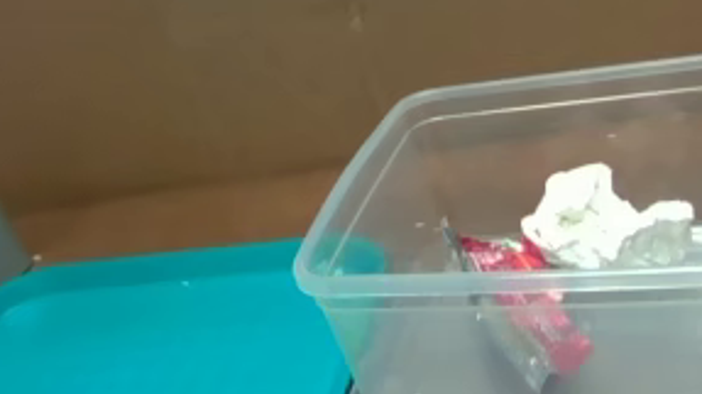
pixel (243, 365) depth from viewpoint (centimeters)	44
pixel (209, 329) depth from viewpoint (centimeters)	48
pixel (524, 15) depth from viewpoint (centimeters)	57
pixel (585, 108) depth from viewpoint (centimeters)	41
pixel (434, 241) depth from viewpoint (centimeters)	44
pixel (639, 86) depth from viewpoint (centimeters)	40
